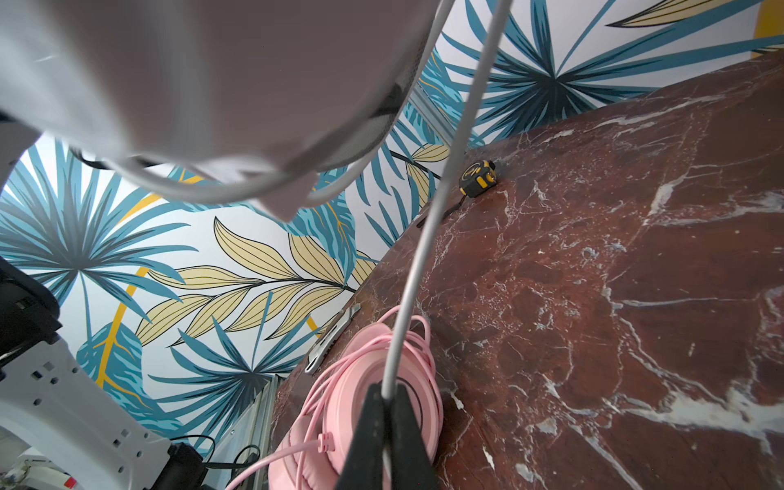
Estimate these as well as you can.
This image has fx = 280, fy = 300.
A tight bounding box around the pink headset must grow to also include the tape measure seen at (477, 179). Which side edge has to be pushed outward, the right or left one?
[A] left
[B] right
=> [B] right
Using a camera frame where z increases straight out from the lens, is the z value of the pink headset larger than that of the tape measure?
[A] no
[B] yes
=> [A] no
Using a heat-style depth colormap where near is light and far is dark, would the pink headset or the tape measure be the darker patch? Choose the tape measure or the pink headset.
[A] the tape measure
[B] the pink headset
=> [A] the tape measure
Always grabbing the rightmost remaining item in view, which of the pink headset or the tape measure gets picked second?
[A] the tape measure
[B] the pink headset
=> [B] the pink headset
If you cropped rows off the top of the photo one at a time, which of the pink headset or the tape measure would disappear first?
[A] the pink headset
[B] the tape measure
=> [B] the tape measure
